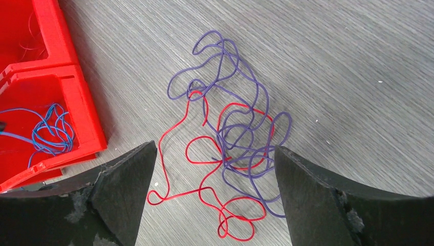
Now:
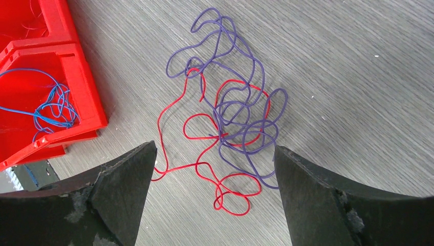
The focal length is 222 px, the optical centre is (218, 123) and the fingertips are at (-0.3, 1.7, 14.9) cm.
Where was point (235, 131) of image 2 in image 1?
[238, 153]
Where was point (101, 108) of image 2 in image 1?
[100, 130]
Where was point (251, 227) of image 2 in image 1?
out of view
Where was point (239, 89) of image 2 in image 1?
[243, 113]
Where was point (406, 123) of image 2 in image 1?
[412, 149]
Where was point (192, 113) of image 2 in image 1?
[194, 134]
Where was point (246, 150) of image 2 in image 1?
[251, 174]
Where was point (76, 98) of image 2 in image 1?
[75, 121]
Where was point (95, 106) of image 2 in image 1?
[94, 128]
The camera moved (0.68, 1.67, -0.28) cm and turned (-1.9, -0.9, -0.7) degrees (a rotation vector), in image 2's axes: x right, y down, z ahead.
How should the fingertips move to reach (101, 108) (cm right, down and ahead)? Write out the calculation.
Same point in image 1: (100, 130)
Lens distortion: small
Without the rotation = (100, 130) rotated by (1.9, 0.9, 0.7) degrees = (104, 121)
Disparity in y = 121 - 108 = 13 px
Pixels from centre = 121 - 123 = -2 px
Depth = (focal length × move down - pixels from centre × move ahead) / disparity = (222 × 1.67 - (-2) × (-0.28)) / 13 = (370.74 - 0.56) / 13 = 370.18 / 13 = 28.5 cm
Right of the camera ≈ -15.2 cm
Down from the camera ≈ -1.9 cm
Offset = (right, down, depth) - fingertips = (-15.2, -1.9, 28.5) - (-0.3, 1.7, 14.9) = (-14.9, -3.6, 13.6) cm
Between the fingers? no
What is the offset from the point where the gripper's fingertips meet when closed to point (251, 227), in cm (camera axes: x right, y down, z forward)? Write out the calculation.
Same point in image 1: out of view, so can't triangulate
Estimated depth ≈ 24.2 cm
Right of the camera = (x - centre x) × depth / focal length = (251 - 218) × 24.2 / 222 = 3.6 cm
Down from the camera = (y - centre y) × depth / focal length = (227 - 123) × 24.2 / 222 = 11.3 cm
Offset = (right, down, depth) - fingertips = (3.6, 11.3, 24.2) - (-0.3, 1.7, 14.9) = (3.9, 9.6, 9.3) cm
Between the fingers? no
